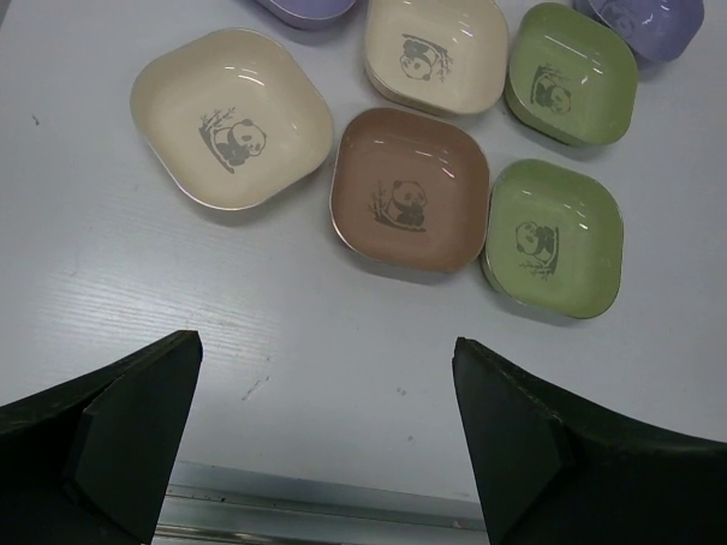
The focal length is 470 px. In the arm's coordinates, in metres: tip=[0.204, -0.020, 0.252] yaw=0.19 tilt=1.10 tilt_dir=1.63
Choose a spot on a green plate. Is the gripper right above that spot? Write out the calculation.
Green plate: pixel (554, 237)
Going straight down, the gripper lands at: (260, 372)
Gap right in the image: about 0.284 m
Gap up in the image: about 0.139 m
Image right, in the arm's axes = (cos(yaw), sin(yaw)) = (cos(0.19), sin(0.19)) = (0.982, 0.189)
Image up, in the arm's axes = (-sin(yaw), cos(yaw)) = (-0.189, 0.982)
Move = gap right * image right + gap up * image up = 0.284 * (0.982, 0.189) + 0.139 * (-0.189, 0.982) = (0.253, 0.190) m
Target = tip + move = (0.204, -0.020) + (0.253, 0.190) = (0.457, 0.170) m
Length of the move = sqrt(0.253^2 + 0.190^2) = 0.316 m
Lined up (within 0.02 m)? 0.316 >= 0.02, so no
